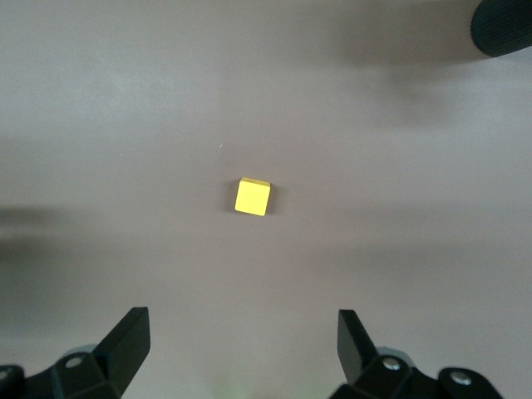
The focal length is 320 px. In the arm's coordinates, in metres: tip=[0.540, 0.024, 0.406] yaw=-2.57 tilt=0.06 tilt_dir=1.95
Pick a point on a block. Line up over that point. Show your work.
Block: pixel (253, 191)
Where the gripper would land: (261, 198)
Error right in the image ~ -0.012 m
Error up in the image ~ 0.011 m
Image right, in the arm's axes = (cos(yaw), sin(yaw)) = (cos(-2.57), sin(-2.57)) = (-0.841, -0.541)
Image up, in the arm's axes = (-sin(yaw), cos(yaw)) = (0.541, -0.841)
Move = error right * image right + error up * image up = -0.012 * (-0.841, -0.541) + 0.011 * (0.541, -0.841) = (0.016, -0.003) m
Target = tip + move = (0.540, 0.024) + (0.016, -0.003) = (0.556, 0.021) m
Length of the move = sqrt(0.016**2 + (-0.003)**2) = 0.016 m
Already lined up (within 0.02 m)? 0.016 < 0.02, so yes
